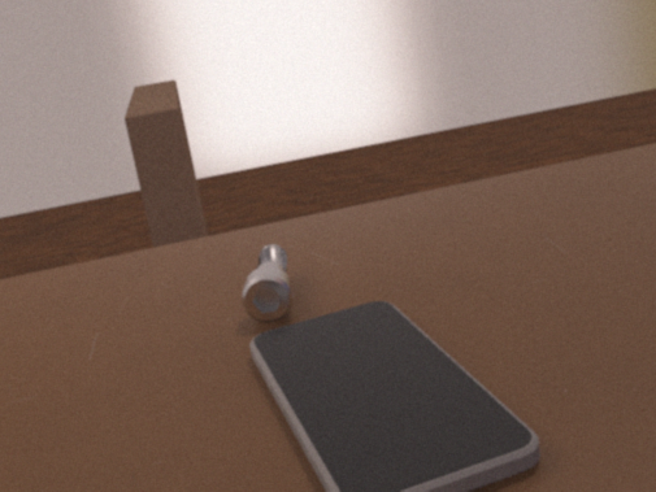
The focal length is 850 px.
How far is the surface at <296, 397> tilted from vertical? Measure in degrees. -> 90°
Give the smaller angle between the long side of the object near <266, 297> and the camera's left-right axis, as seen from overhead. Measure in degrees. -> 89°
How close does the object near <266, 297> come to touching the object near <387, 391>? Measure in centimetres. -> 2 centimeters
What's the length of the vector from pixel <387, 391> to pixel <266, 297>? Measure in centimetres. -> 12 centimeters
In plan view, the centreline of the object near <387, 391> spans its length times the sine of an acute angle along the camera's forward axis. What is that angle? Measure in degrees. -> 72°
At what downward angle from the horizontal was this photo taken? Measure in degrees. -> 19°
